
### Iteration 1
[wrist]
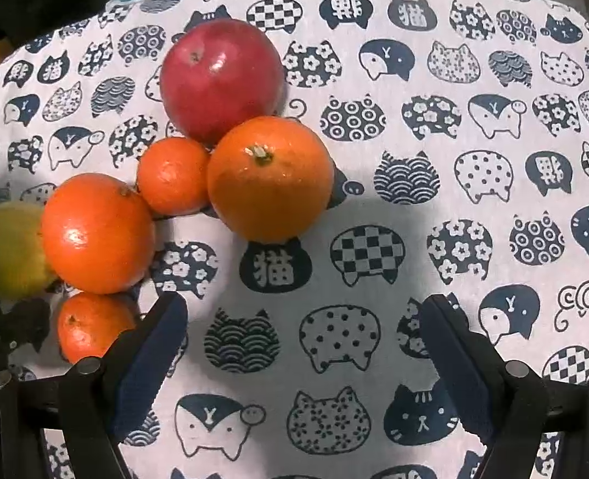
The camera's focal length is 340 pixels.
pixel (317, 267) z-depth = 18.2 centimetres.
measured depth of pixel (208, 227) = 19.1 centimetres.

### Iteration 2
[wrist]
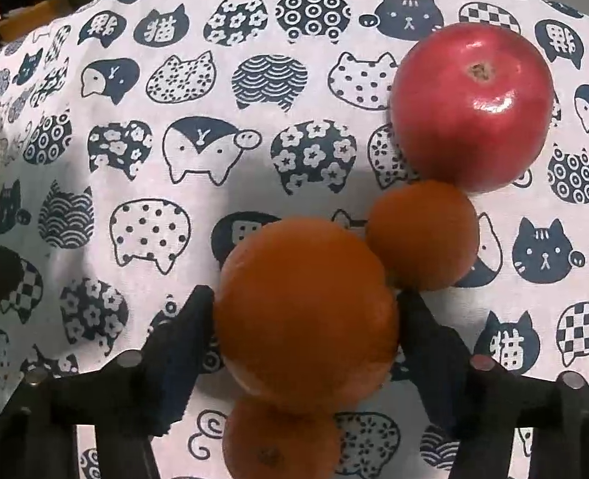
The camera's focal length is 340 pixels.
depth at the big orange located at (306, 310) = 9.0 centimetres.
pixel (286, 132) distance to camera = 15.7 centimetres.
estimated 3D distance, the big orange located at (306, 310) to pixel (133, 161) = 12.5 centimetres.
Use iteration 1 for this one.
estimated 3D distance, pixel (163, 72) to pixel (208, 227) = 9.3 centimetres.
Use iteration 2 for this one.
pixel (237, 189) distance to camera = 15.4 centimetres.
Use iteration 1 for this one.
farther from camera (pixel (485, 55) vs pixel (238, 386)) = Pixel (485, 55).
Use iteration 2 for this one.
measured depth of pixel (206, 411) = 13.6 centimetres.
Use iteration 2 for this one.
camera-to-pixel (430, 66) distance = 10.4 centimetres.
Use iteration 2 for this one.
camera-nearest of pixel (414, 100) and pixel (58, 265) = Pixel (414, 100).
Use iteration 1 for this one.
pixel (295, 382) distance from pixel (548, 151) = 21.8 centimetres.
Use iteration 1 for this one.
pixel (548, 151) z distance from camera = 17.8 centimetres.
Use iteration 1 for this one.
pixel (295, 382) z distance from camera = 16.4 centimetres.
